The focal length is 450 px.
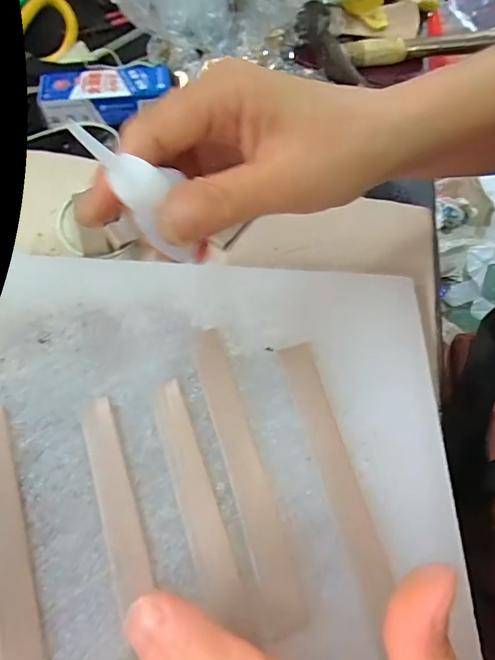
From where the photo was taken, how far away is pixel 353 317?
0.803ft

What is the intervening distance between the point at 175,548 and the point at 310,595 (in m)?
0.057

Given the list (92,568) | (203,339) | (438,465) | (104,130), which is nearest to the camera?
(92,568)

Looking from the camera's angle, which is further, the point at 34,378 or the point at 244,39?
the point at 244,39

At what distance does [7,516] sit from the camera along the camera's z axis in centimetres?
18.6

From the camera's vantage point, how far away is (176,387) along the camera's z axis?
0.707ft

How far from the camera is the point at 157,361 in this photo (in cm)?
22.6

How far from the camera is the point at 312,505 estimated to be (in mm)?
194

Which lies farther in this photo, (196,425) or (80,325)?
(80,325)

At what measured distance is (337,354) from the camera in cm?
23.2

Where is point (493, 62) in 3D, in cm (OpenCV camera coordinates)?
(12.4, -13.5, 22.6)

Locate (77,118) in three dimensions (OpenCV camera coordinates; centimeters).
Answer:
(-13.7, -17.0, 36.0)

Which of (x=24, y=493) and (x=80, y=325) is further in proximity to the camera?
(x=80, y=325)

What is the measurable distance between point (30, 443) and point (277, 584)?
0.123 metres

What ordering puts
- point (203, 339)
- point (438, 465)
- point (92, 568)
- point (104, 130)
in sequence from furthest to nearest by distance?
point (104, 130) > point (203, 339) > point (438, 465) > point (92, 568)

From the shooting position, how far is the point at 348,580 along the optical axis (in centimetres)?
18.0

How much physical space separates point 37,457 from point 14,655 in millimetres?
73

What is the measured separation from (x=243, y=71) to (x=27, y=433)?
7.03 inches

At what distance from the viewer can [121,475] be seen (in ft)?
0.647

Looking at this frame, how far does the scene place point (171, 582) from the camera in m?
0.178

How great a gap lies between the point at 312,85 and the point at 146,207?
84mm

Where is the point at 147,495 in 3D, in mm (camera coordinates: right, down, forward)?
(-43, 72, 194)

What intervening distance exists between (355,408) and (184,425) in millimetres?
82
